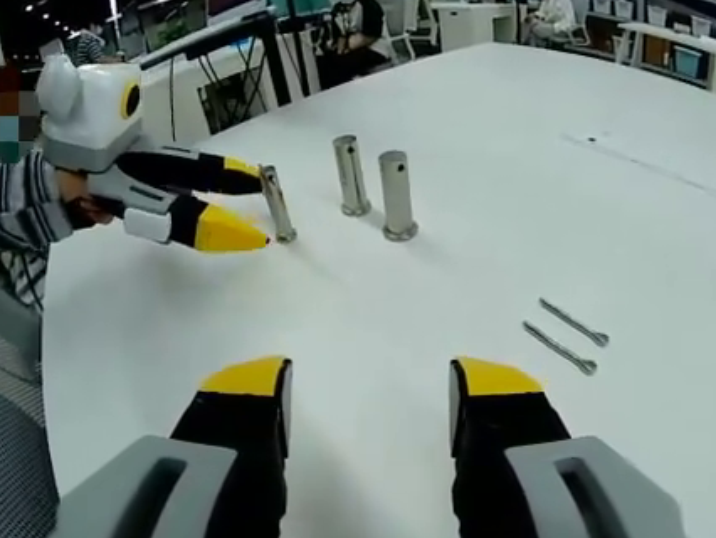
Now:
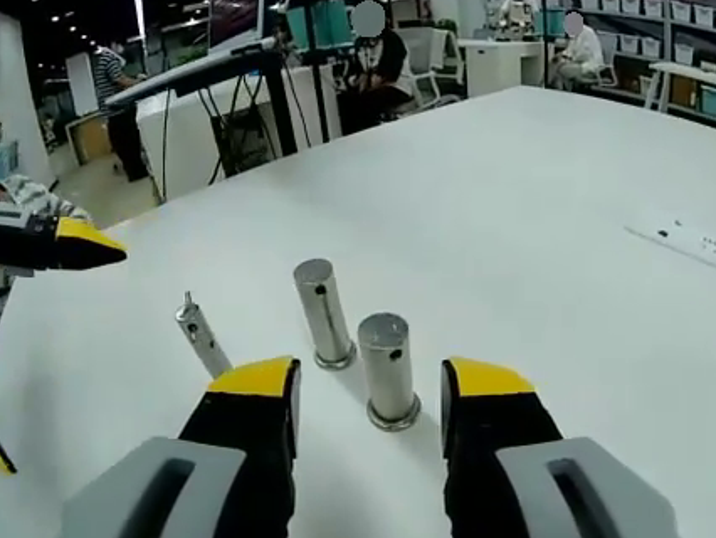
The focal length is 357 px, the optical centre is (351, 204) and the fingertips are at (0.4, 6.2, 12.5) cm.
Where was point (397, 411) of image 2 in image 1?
[402, 225]
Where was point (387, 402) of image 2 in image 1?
[396, 216]
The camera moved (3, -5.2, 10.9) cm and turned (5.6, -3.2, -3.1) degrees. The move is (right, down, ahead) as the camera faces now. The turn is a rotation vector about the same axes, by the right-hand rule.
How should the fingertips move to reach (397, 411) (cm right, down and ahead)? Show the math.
Same point in image 1: (402, 225)
Lens distortion: too large to triangulate
Depth by eye: about 14.1 cm
Right of the camera: about 2.1 cm
Down from the camera: about 9.3 cm
Offset = (right, down, depth) - fingertips = (2.1, 9.3, 14.1) - (0.4, 6.2, 12.5) = (1.7, 3.1, 1.6) cm
Would the fingertips close on that exact spot? no
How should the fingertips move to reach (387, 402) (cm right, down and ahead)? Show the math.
Same point in image 1: (396, 216)
Lens distortion: too large to triangulate
Depth by eye: about 13.7 cm
Right of the camera: about 1.5 cm
Down from the camera: about 8.6 cm
Offset = (right, down, depth) - fingertips = (1.5, 8.6, 13.7) - (0.4, 6.2, 12.5) = (1.1, 2.4, 1.2) cm
Would the fingertips close on that exact spot? no
